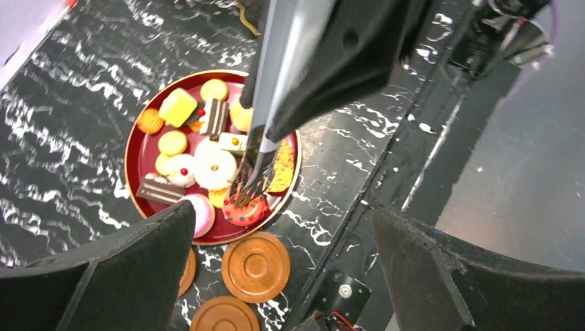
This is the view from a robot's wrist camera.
In reality, the brown saucer located at 256,260 is 10.7 cm wide.
Between the brown saucer located at 256,260 and the white doughnut located at 216,165, the distance is 16.6 cm.
In this image, the depth of the white doughnut located at 216,165 is roughly 48.8 cm.
